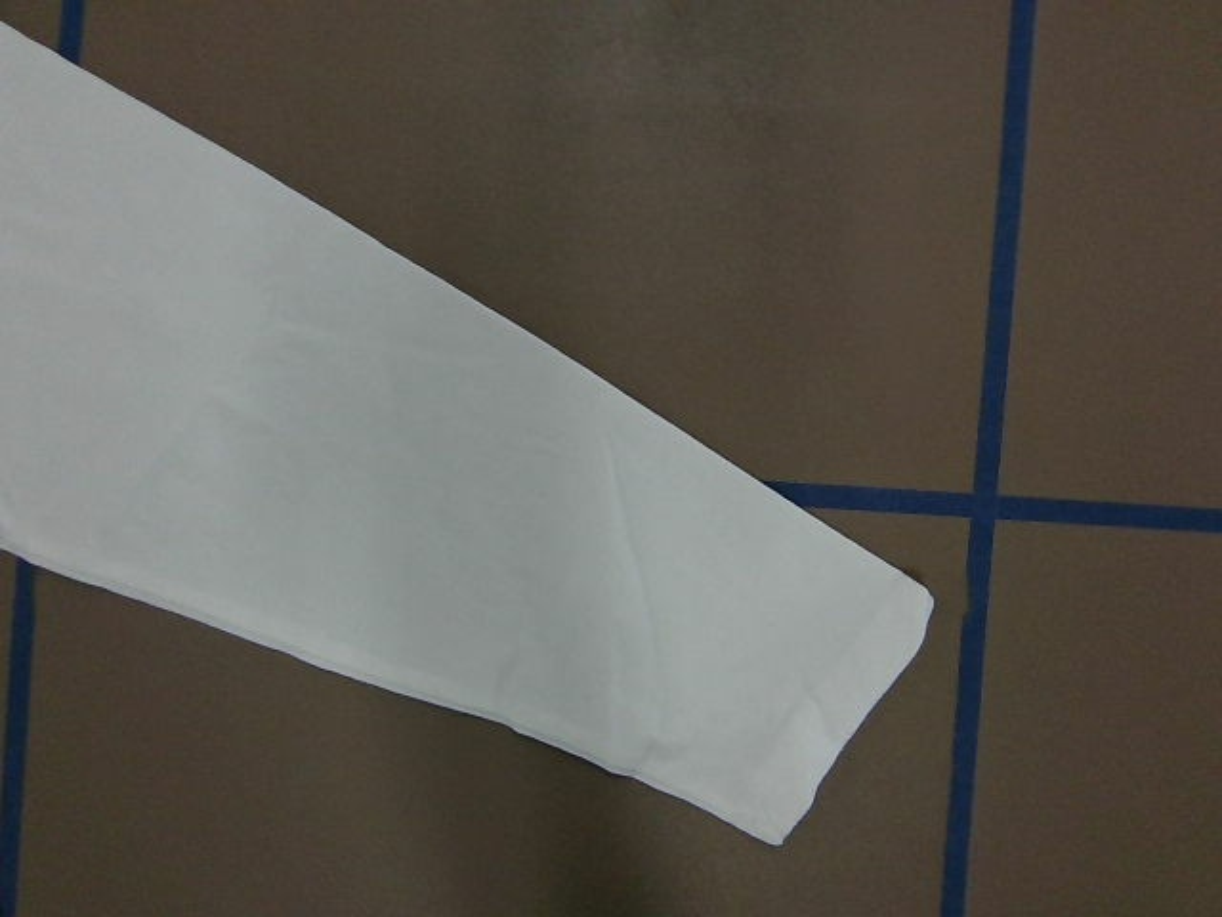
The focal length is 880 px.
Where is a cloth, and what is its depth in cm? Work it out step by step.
Pixel: (273, 438)
Endpoints: (282, 650), (478, 305)
Size in pixels = √((478 − 282)² + (650 − 305)²) = 397 px
Real size ≈ 16.6 cm
Depth = focal length × real size / size in pixels = 880 × 16.6 / 397 = 36.8 cm
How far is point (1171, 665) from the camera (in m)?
0.36
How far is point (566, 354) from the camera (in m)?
0.37
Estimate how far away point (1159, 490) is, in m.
0.36
